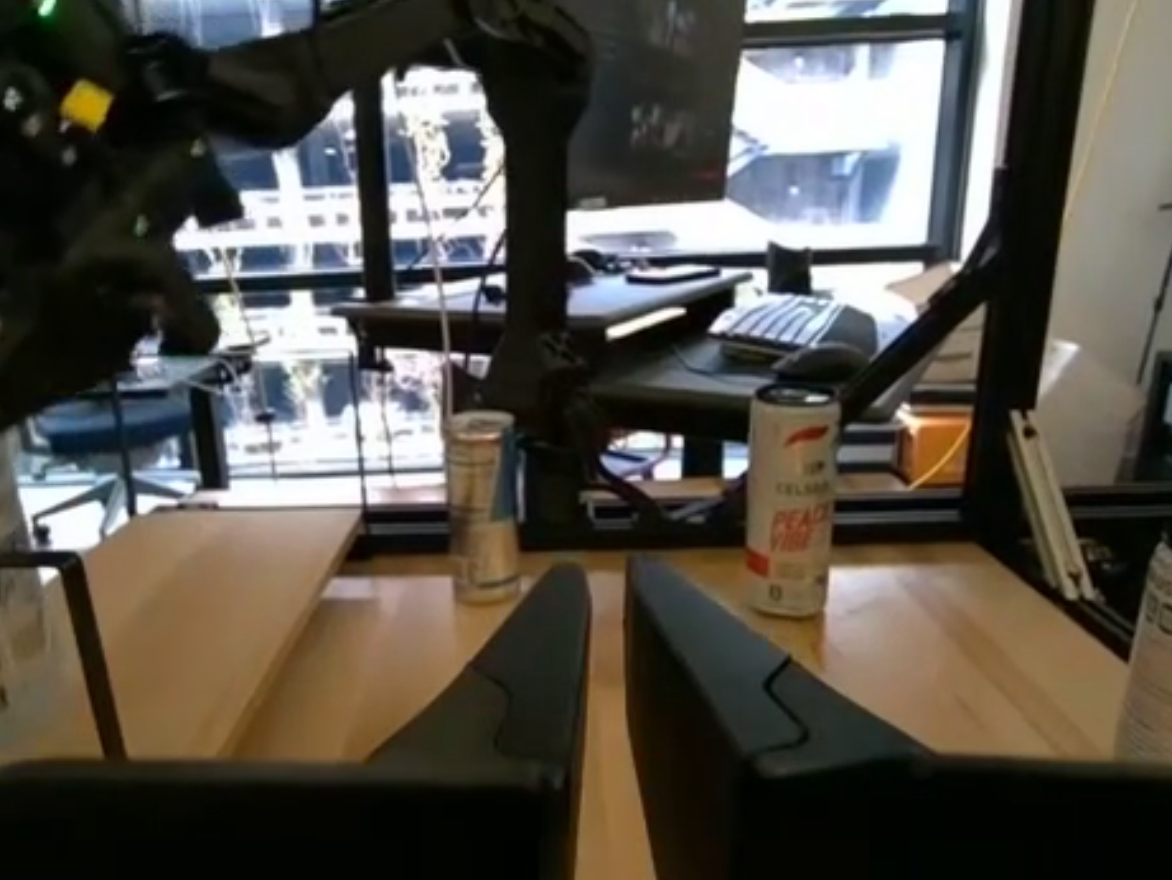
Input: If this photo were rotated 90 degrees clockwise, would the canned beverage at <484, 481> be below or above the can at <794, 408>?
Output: Above.
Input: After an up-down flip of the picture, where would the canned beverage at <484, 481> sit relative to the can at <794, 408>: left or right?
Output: Left.
